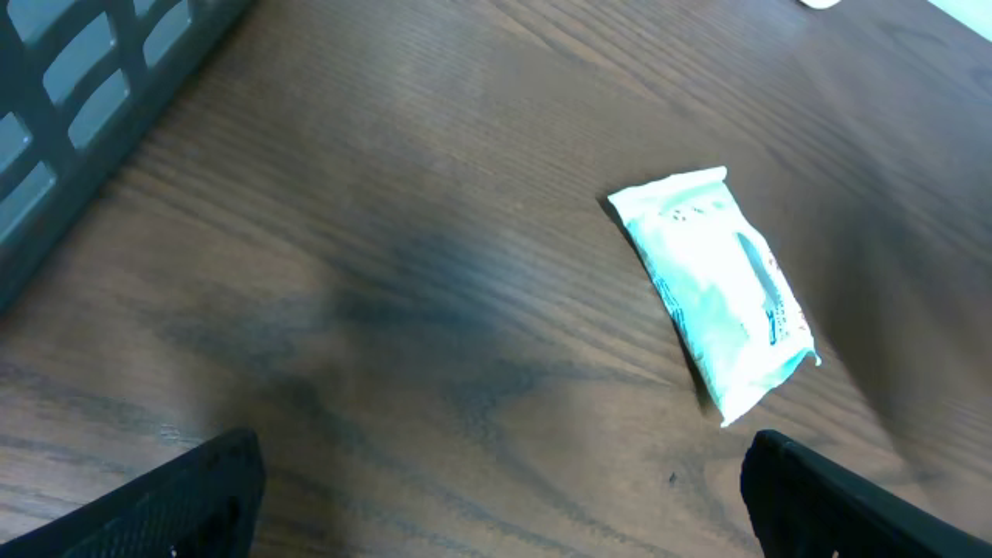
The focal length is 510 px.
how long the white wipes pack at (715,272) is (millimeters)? Around 119 millimeters, longest side.
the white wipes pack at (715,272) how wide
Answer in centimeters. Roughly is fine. Around 6 centimeters across.
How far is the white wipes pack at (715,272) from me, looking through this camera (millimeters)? It's about 245 millimeters away.
